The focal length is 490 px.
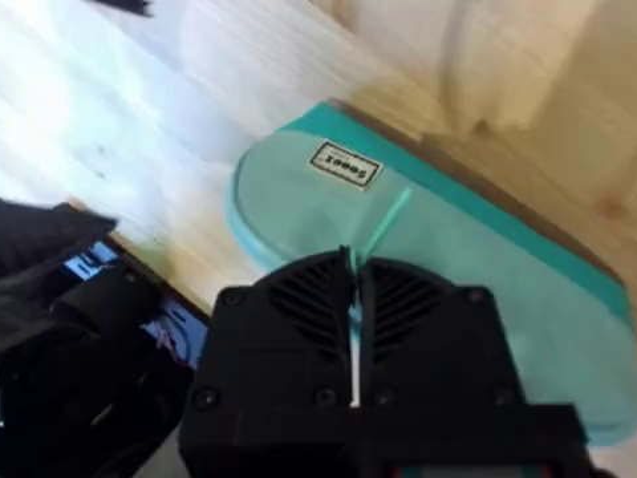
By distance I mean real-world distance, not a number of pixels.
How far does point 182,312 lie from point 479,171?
0.302 meters

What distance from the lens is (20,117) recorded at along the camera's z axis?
0.437 metres

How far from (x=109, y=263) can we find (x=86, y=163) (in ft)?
0.303

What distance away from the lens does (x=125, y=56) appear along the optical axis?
13.58 inches

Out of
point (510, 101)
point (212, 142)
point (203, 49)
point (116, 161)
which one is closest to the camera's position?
point (510, 101)

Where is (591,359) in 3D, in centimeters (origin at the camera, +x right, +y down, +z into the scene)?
(12.4, 5.5, 21.3)

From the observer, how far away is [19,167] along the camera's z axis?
1.566 ft

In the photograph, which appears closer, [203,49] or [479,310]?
[479,310]

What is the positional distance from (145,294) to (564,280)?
13.80 inches

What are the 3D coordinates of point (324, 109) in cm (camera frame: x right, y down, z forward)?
(0.4, -7.3, 27.5)

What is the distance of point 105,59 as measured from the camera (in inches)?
13.99

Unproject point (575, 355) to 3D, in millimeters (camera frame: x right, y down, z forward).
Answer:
(116, 53, 213)

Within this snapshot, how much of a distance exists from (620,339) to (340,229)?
0.141 metres

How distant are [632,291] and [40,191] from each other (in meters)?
0.496

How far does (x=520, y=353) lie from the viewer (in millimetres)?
210

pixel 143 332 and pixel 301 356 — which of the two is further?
pixel 143 332

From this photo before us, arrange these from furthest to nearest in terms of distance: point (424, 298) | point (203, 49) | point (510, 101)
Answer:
point (203, 49) > point (510, 101) > point (424, 298)

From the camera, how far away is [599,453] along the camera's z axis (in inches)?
12.31

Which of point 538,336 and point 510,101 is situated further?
point 510,101

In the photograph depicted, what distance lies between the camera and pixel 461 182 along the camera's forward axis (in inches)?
10.63

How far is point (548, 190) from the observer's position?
0.816 feet

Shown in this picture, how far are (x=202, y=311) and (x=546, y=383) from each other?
0.319 metres

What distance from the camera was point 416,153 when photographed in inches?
10.81
